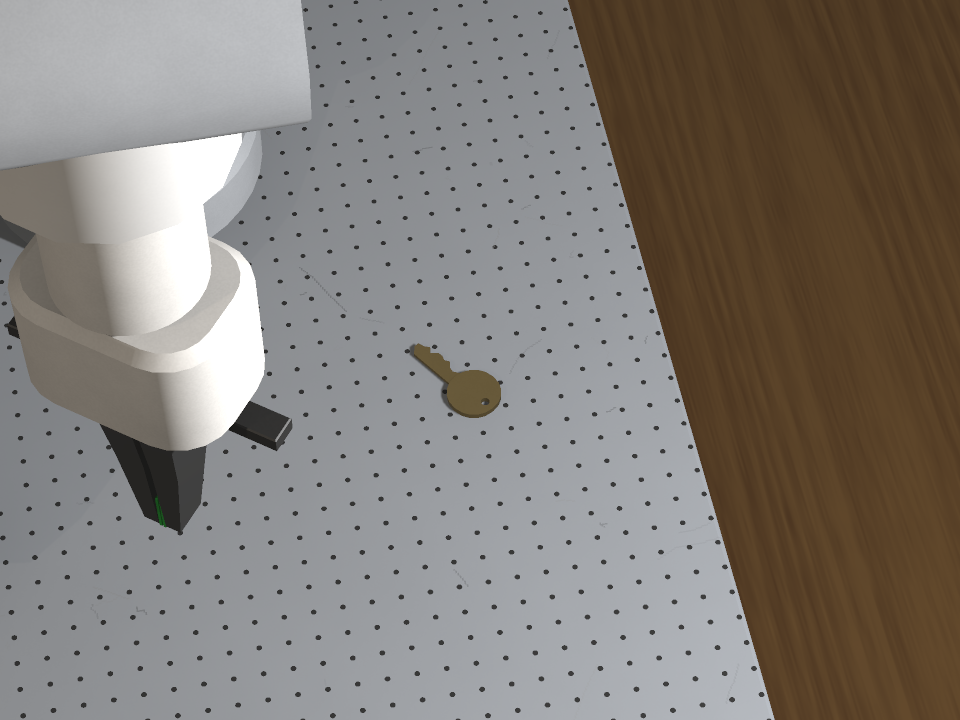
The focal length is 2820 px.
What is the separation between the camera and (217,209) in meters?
1.32

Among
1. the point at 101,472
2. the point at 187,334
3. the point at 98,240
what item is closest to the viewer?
the point at 98,240

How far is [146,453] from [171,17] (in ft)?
0.80

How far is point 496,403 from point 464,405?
0.01 m

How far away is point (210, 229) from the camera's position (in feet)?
4.34

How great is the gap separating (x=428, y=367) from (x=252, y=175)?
0.13 meters

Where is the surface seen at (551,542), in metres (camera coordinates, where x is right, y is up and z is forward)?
(0.031, -0.080, 1.233)

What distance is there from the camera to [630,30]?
2493mm

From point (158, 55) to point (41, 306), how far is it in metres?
0.16

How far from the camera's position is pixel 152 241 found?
2.643 feet

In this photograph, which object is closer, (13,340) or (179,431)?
(179,431)

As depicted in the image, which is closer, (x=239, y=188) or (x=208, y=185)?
(x=208, y=185)

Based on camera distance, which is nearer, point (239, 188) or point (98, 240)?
point (98, 240)

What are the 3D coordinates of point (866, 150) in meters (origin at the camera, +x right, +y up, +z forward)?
(0.331, 0.179, 2.411)

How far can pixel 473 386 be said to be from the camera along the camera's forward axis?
127.8 cm

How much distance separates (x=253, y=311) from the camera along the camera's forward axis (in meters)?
0.86

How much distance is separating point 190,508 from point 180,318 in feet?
0.41

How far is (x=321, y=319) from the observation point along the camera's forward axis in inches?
51.36

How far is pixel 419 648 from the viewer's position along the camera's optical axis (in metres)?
1.20

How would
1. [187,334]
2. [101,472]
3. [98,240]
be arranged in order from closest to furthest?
[98,240] < [187,334] < [101,472]

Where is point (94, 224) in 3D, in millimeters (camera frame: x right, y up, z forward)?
(-106, 37, 772)

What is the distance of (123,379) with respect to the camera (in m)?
0.85

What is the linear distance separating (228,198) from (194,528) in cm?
17.0
